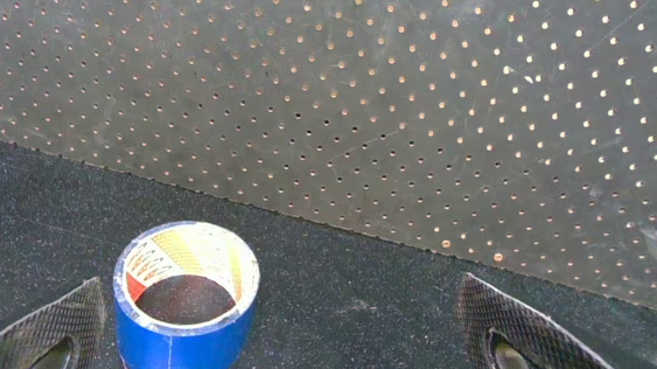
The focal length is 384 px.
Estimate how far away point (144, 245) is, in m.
0.243
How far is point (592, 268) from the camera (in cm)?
35.0
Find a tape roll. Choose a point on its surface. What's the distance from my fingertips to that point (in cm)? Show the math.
Where the fingertips would meet: at (282, 281), depth ≈ 9.9 cm
Tape roll: at (178, 342), depth ≈ 19.6 cm
Ahead = object depth - fingertip depth = 19.6 - 9.9 = 9.7 cm
Right of the fingertips ≈ -5.3 cm
Down from the fingertips ≈ 6.1 cm
Total distance = √(ahead² + right² + down²) = √(9.7² + (-5.3)² + 6.1²) = 12.6 cm
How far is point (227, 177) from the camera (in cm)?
37.6
